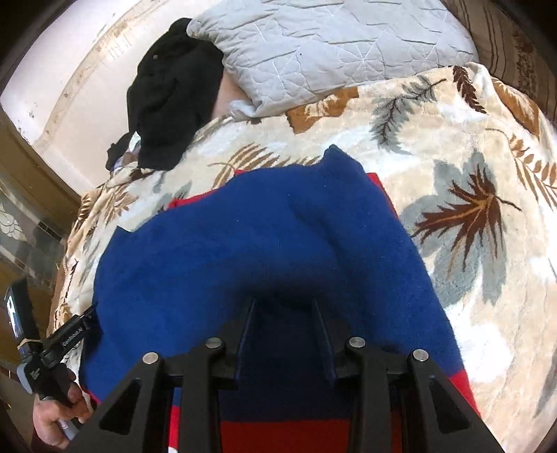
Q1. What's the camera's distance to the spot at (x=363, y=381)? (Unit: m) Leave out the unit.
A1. 0.055

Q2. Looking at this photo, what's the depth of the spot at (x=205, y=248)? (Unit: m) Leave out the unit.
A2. 0.178

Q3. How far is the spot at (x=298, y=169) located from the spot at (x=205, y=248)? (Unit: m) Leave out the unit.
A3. 0.114

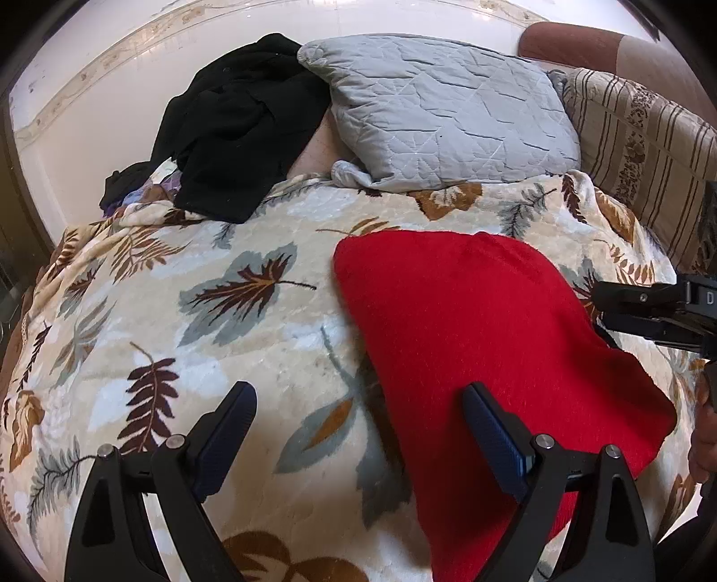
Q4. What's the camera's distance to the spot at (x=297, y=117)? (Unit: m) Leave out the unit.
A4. 0.395

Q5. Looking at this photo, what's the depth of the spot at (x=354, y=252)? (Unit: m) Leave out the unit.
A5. 0.235

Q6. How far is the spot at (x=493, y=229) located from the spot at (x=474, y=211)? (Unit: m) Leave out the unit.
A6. 0.044

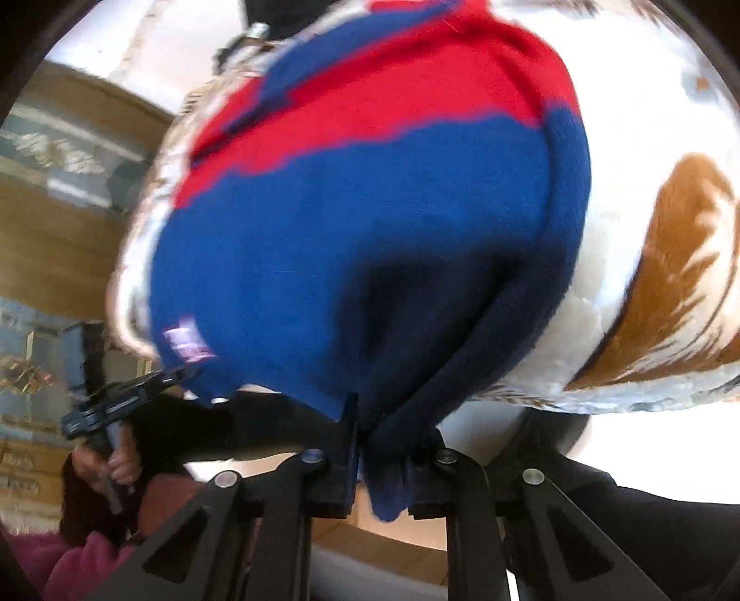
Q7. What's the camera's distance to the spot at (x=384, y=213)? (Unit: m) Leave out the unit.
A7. 0.103

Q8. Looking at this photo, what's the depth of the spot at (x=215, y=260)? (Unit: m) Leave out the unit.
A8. 0.165

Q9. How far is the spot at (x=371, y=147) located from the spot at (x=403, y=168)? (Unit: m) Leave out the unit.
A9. 0.024

